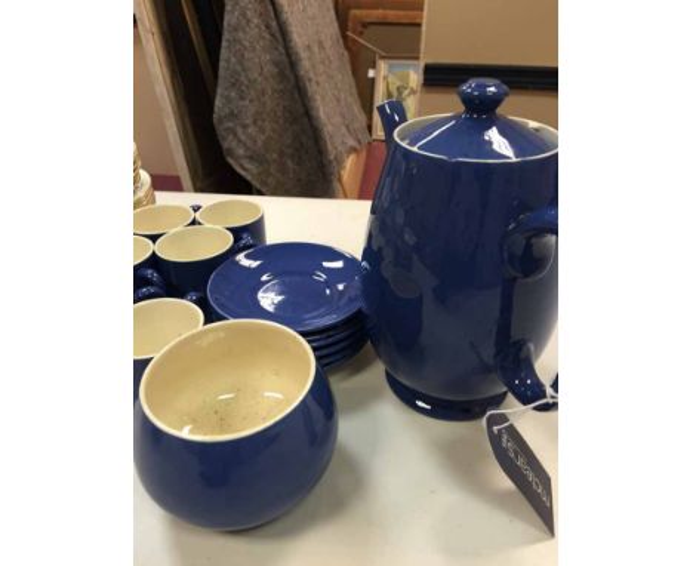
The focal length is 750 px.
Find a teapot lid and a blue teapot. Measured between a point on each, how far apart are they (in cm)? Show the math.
Teapot lid: pixel (480, 129), depth ≈ 44.4 cm
Blue teapot: pixel (465, 257), depth ≈ 43.8 cm
Offset in the image plane ≈ 7.6 cm
Depth offset = 44.4 - 43.8 = 0.6 cm
Straight-line distance = sqrt(offset in the image plane^2 + depth offset^2) = sqrt(7.6^2 + 0.6^2) = 7.6 cm
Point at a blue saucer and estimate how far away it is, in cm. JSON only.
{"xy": [288, 286], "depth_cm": 60.8}
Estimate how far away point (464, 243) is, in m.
0.437
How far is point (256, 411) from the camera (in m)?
0.510
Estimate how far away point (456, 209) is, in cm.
43.3
